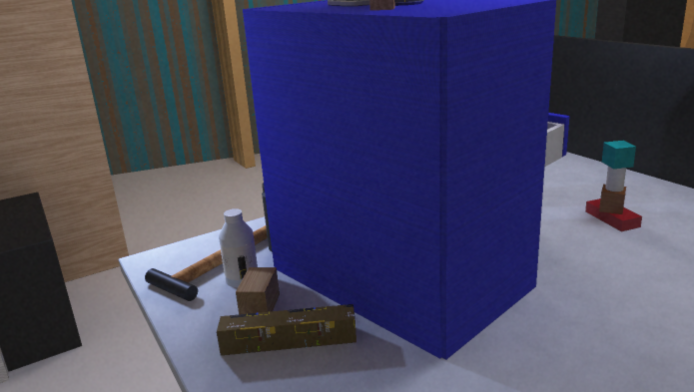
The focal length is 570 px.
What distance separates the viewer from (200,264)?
102.3 cm

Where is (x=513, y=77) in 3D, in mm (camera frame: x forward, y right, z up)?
(724, 217, 154)

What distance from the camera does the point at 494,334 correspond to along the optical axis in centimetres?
82.1

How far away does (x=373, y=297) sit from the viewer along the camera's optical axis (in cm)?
84.7

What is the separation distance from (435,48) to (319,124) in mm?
245

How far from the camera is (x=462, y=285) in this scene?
0.761m

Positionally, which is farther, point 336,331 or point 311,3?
point 311,3

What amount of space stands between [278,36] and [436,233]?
369 mm

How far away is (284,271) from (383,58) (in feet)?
1.564

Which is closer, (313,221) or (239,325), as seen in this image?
(239,325)

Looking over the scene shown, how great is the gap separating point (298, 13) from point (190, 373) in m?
0.515

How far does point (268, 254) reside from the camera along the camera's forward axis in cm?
109.1

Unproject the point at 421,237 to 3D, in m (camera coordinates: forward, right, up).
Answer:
(0.732, 0.097, -0.054)

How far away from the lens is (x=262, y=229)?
113.6cm

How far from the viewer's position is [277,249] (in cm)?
101.1

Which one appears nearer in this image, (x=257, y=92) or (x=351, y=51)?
(x=351, y=51)

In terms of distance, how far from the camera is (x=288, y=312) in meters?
0.834

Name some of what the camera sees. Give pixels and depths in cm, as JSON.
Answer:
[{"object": "bottle", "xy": [237, 247], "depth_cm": 95.8}, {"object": "cylinder", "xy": [615, 180], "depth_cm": 108.7}, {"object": "box", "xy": [287, 329], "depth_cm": 81.0}, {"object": "hammer", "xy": [192, 272], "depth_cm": 100.6}]
